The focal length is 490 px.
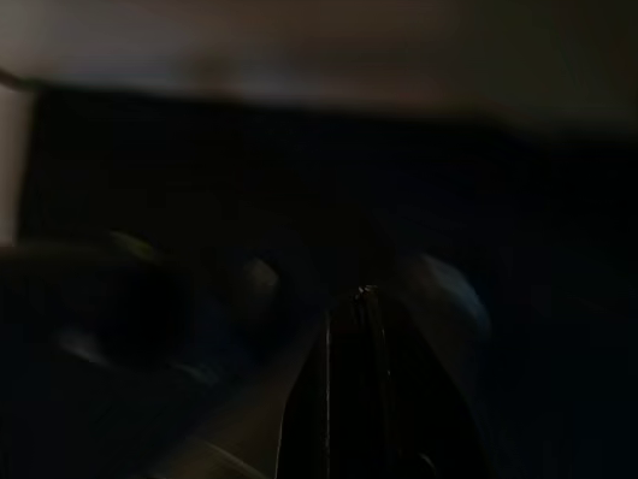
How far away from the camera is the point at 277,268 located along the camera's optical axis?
64.9cm

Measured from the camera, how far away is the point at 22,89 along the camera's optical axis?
2.742 feet

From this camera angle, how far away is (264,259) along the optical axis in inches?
25.79

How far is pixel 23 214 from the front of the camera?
2.702ft

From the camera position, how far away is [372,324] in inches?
3.55

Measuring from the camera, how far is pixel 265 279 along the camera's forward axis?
648mm

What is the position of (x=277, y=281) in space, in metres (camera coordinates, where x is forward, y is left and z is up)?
(0.645, 0.055, -0.054)

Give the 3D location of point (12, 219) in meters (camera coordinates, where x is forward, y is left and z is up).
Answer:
(0.833, 0.529, 0.035)

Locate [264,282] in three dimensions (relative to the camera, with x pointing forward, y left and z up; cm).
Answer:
(64.7, 7.3, -5.6)

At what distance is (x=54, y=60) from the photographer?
819 millimetres

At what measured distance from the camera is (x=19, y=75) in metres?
0.838

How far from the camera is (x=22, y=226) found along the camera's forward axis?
2.707 feet
